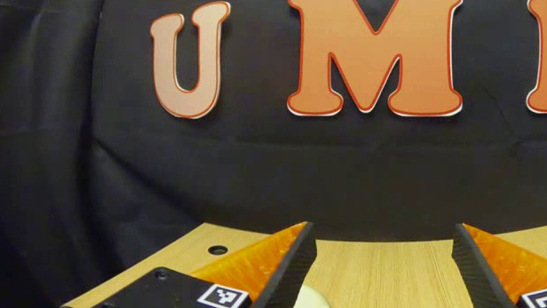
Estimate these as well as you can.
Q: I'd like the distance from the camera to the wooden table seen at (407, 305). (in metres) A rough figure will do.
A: 0.46 metres
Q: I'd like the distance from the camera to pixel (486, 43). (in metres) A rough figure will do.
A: 0.43 metres
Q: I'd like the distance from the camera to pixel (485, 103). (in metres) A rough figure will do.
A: 0.47 metres
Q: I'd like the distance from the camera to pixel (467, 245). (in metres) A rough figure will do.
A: 0.11 metres
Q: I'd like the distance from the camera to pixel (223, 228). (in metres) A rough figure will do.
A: 0.96 metres
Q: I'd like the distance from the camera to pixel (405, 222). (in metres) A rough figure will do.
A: 0.65 metres
